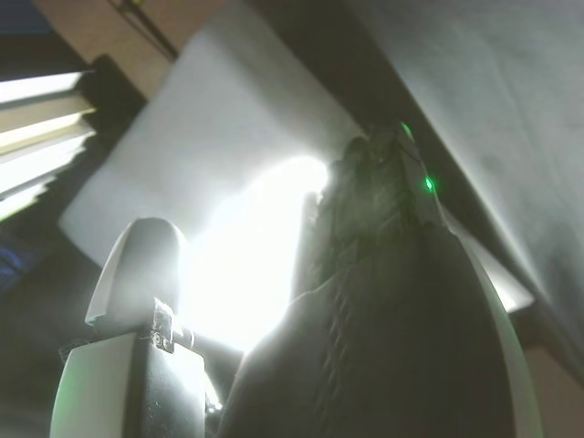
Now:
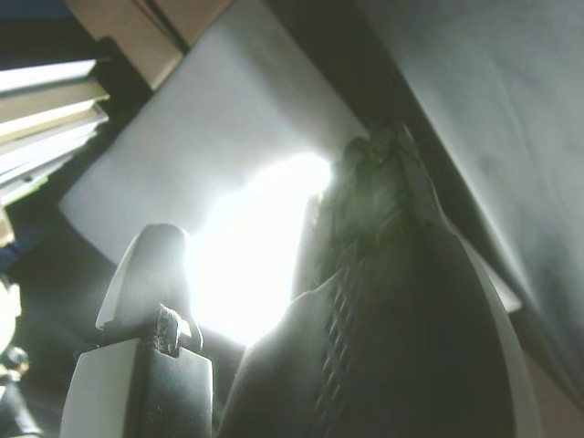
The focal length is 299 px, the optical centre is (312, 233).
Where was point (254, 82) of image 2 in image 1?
[245, 87]
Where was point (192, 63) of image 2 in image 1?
[181, 70]
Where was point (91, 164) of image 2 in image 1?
[87, 179]
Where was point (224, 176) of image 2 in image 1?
[220, 184]
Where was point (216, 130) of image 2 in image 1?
[210, 138]
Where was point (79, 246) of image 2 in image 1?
[80, 262]
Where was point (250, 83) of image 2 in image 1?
[241, 88]
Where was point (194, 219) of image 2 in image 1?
[193, 229]
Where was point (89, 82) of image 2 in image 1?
[73, 96]
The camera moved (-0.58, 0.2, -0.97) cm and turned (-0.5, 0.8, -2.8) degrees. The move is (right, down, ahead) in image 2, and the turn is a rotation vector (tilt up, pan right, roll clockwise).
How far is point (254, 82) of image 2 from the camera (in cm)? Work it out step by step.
Match in image 1: (245, 87)
Lens distortion: small
Corrected for the turn = (245, 87) rotated by (0.5, -0.8, 2.8) degrees = (248, 80)
Shift in x = 248 - 254 = -6 px, too small to triangulate
Estimated depth ≈ 37.2 cm
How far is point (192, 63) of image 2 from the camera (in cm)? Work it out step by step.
Match in image 1: (181, 70)
Lens distortion: small
Corrected for the turn = (181, 70) rotated by (0.5, -0.8, 2.8) degrees = (184, 59)
Shift in x = 184 - 192 = -8 px, too small to triangulate
Estimated depth ≈ 37.3 cm
